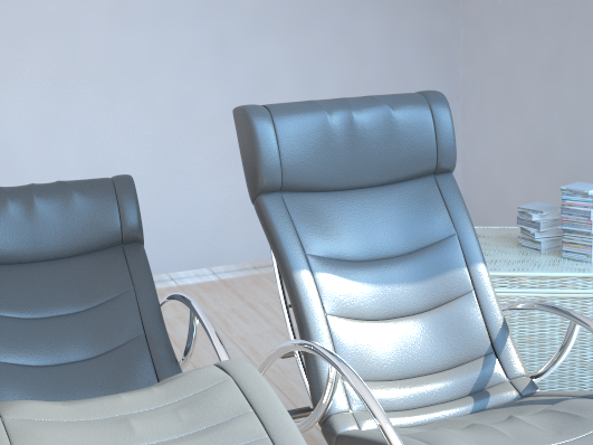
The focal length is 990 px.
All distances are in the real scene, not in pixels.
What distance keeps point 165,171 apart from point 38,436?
137 inches

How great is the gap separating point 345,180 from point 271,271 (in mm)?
2563

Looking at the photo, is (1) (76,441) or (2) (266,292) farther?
(2) (266,292)

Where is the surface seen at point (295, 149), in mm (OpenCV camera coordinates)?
(-4, -234, 3159)

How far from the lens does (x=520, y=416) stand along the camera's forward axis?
8.71 ft

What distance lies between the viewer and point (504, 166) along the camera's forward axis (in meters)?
5.75

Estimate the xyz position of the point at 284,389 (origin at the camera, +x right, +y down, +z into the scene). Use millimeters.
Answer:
(-51, 684, 4099)

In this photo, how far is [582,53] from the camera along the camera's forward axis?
4969mm

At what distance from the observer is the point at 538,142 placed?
5410mm

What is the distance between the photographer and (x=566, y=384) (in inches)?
155

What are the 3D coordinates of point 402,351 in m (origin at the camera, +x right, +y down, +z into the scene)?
(0.32, 0.39, 3.05)

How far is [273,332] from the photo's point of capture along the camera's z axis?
187 inches

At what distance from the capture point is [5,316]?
3250mm

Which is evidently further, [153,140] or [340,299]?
[153,140]

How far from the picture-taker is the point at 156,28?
5322 mm

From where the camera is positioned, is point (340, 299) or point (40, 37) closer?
point (340, 299)

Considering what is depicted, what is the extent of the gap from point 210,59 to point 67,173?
39.5 inches

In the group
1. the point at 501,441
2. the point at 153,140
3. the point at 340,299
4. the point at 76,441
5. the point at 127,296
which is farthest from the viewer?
the point at 153,140

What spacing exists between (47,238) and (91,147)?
74.9 inches

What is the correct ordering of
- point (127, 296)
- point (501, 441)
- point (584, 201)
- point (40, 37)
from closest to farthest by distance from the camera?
point (501, 441)
point (127, 296)
point (584, 201)
point (40, 37)

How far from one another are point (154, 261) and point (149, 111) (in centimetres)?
85

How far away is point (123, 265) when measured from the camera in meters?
3.49

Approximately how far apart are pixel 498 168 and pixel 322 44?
126 centimetres
